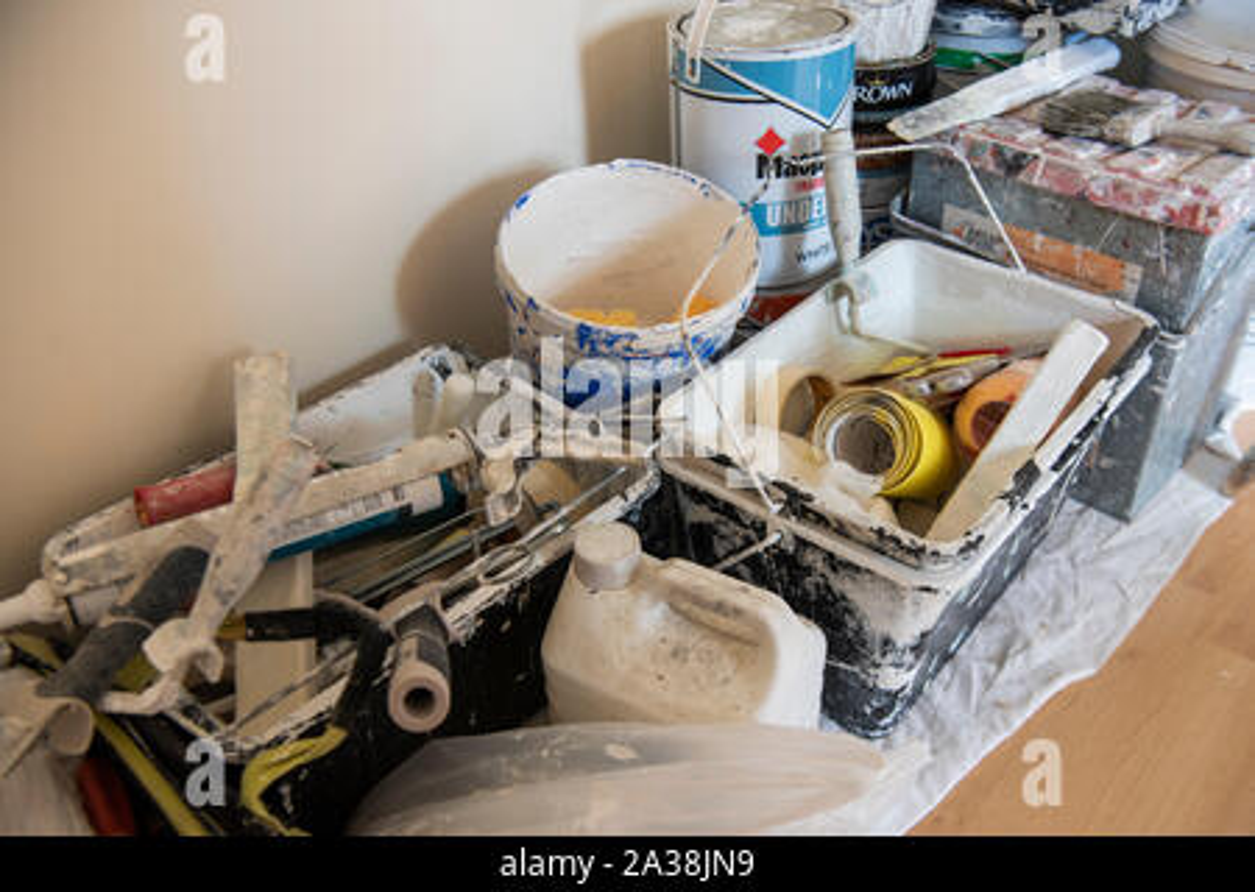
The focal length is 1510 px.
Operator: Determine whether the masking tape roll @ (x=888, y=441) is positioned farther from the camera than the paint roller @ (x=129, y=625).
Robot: yes
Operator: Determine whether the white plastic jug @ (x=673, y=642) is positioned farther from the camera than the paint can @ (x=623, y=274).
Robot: no
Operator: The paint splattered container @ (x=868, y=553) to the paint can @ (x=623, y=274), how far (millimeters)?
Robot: Close to 364 mm.
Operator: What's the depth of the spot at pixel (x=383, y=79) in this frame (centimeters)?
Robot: That's 106.5 cm.
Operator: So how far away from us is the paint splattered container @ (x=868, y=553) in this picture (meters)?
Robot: Around 0.976 m.
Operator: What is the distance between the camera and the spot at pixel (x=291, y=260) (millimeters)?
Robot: 1070 mm.
